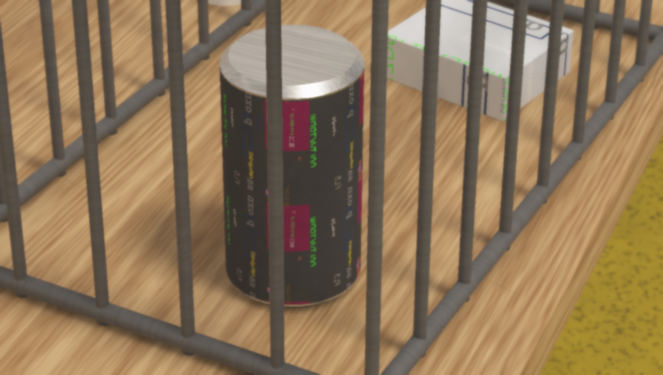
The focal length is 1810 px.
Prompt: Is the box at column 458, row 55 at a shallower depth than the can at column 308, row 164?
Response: No

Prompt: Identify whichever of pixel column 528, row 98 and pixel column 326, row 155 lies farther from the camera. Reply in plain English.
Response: Pixel column 528, row 98 lies farther out.

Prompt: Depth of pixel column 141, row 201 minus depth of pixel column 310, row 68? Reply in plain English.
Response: 0.130 metres behind.

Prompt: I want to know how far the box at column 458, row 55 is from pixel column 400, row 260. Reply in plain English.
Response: Looks like 0.167 metres.

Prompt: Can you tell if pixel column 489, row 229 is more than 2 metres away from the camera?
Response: No

